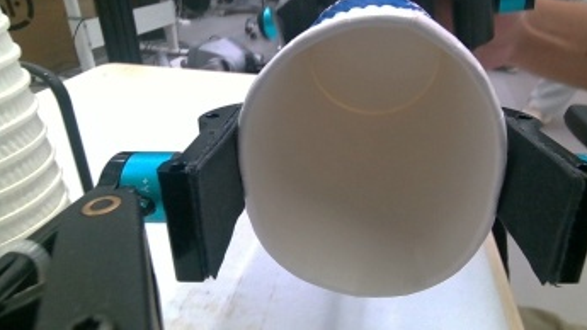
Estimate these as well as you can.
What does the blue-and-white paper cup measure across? approximately 6.5 cm
